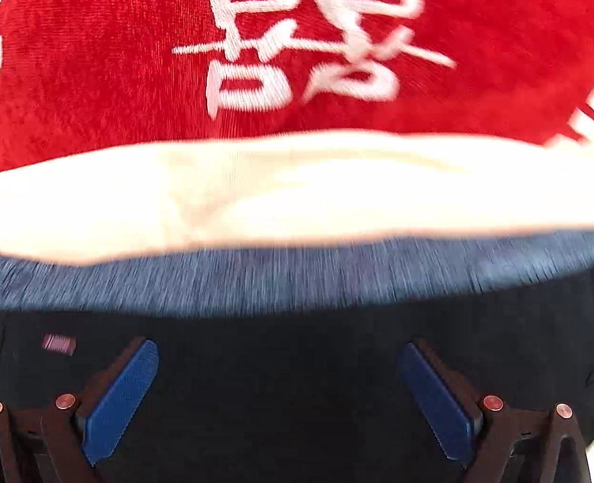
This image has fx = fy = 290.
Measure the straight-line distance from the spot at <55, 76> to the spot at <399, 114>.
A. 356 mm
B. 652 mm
A.

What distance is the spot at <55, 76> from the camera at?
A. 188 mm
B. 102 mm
A.

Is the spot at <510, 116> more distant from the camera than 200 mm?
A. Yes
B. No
A.

